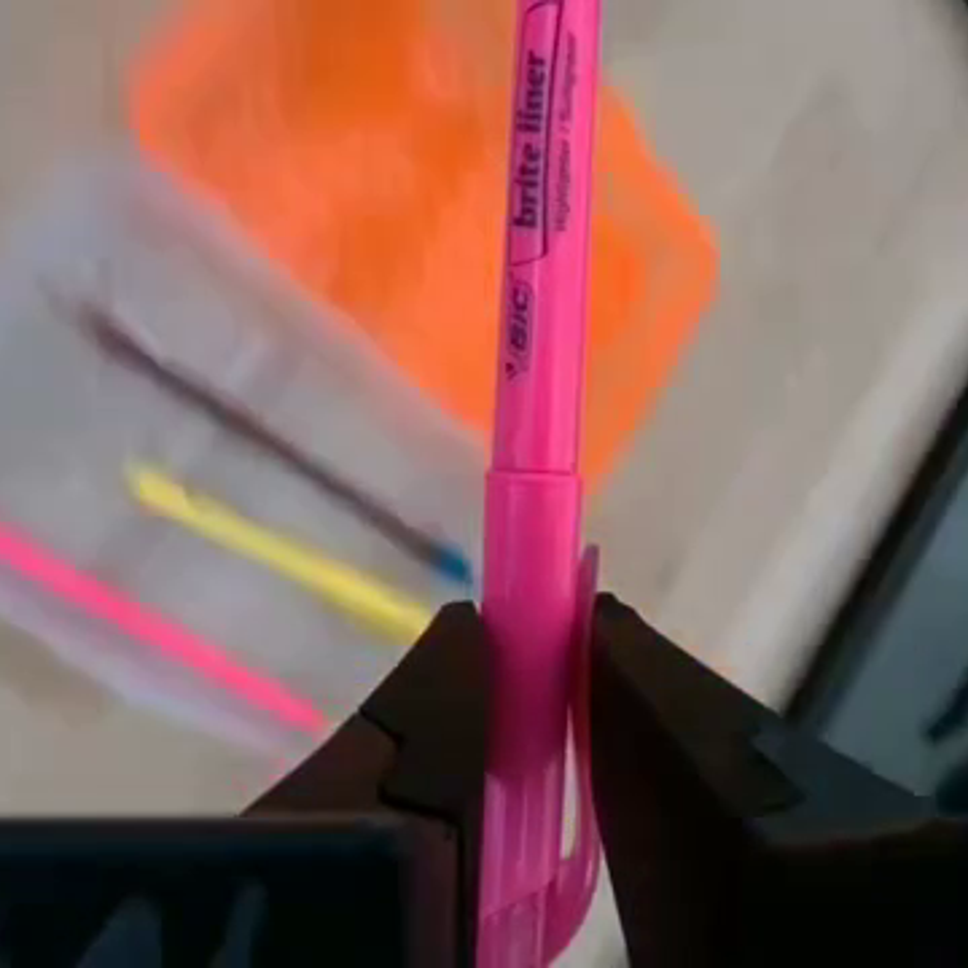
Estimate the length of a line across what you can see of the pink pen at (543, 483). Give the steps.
Real size ≈ 1.0 cm
Opposite edges: (487, 483), (581, 484)
Apparent size = √((581 - 487)² + (484 - 483)²) = 94 px
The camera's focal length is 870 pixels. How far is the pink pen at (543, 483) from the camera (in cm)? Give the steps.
Depth = focal length × real size / apparent size = 870 × 1.0 / 94 = 9.3 cm
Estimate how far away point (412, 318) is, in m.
0.336
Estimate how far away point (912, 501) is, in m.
0.512
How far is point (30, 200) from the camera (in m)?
0.266
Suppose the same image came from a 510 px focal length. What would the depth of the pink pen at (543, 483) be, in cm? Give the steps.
Depth = focal length × real size / apparent size = 510 × 1.0 / 94 = 5.4 cm
